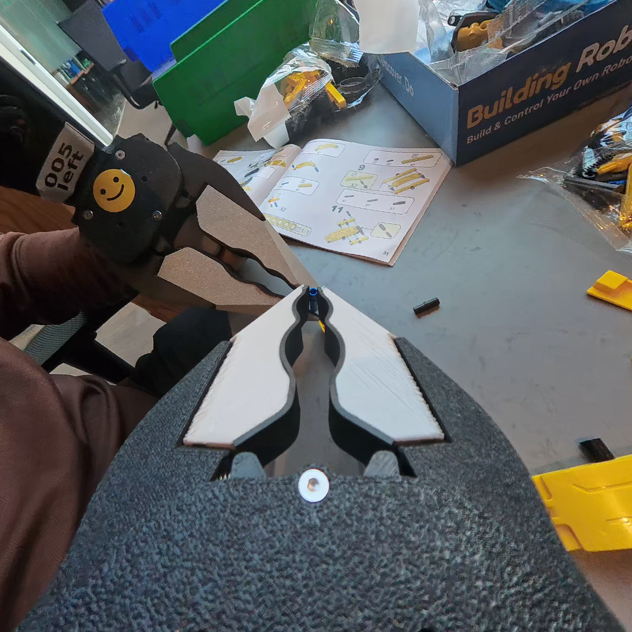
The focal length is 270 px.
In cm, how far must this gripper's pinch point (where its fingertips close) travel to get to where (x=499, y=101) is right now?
18.3

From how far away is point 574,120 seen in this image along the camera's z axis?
0.194 m

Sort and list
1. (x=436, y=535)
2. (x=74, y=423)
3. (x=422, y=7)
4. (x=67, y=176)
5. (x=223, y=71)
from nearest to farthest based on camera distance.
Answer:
(x=436, y=535), (x=67, y=176), (x=422, y=7), (x=74, y=423), (x=223, y=71)

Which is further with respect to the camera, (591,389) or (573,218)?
(573,218)

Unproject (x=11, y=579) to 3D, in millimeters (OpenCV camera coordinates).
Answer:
(-192, 167, 168)

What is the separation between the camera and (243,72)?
388 millimetres

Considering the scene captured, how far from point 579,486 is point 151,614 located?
142 mm

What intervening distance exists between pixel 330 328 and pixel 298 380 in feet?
0.311

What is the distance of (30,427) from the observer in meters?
0.213

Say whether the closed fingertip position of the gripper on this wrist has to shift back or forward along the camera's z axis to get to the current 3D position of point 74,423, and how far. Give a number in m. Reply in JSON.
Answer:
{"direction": "forward", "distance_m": 0.092}

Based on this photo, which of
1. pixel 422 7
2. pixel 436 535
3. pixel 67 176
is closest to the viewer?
pixel 436 535

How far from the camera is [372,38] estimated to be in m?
0.214

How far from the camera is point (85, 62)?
4.722 meters

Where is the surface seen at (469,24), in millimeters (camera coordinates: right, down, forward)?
(136, -258, 235)

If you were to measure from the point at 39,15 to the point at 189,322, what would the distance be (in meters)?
7.088

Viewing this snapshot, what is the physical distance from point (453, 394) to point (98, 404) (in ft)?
1.126

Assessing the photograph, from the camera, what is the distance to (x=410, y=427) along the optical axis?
0.067 meters

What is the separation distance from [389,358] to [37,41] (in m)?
6.951

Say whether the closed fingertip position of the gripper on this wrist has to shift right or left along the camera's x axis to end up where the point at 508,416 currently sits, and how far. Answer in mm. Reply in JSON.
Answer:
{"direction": "right", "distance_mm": 96}

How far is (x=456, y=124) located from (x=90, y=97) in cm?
714.4

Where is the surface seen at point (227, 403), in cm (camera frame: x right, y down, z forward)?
(-2.4, 2.4, 7.3)

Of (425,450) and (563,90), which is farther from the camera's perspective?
(563,90)

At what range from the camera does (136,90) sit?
93.69 inches

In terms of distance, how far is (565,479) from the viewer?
0.105 meters

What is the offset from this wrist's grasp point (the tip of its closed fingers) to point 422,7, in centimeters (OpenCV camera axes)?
(7.3, -19.5, 2.7)

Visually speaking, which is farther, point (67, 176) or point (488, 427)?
point (67, 176)

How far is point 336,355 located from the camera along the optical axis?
0.105 m
